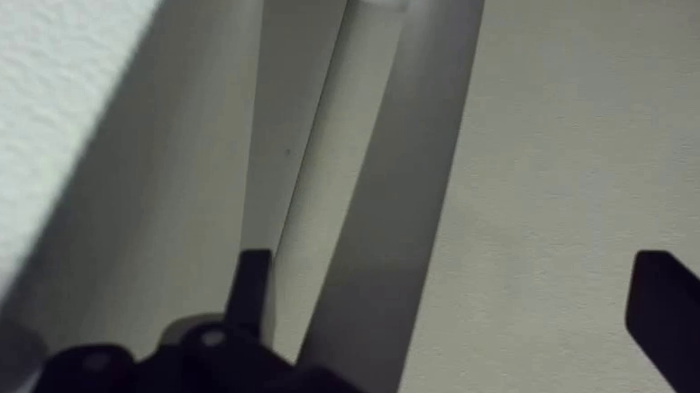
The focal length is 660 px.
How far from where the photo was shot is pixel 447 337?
2.847ft

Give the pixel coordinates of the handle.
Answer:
[416, 172]

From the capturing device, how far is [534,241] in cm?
92.9

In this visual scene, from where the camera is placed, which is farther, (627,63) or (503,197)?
(627,63)

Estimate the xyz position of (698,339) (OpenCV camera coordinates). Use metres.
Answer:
(0.070, 0.029, 0.134)

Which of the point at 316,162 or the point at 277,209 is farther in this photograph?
the point at 316,162

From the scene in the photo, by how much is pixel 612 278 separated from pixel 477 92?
40.7cm

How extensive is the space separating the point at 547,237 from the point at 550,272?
57mm

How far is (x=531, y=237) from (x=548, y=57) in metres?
0.376

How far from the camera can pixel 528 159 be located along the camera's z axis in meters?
1.019

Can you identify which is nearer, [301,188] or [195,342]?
[195,342]

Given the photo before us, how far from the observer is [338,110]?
1.148m

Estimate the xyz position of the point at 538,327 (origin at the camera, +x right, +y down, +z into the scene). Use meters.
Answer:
(0.240, 0.168, 0.849)

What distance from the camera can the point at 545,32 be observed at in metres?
1.185

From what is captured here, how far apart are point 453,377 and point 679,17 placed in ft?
2.430

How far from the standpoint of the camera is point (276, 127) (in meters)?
0.961

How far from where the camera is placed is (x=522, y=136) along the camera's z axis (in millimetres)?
1051

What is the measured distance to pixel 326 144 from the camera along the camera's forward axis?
1105mm
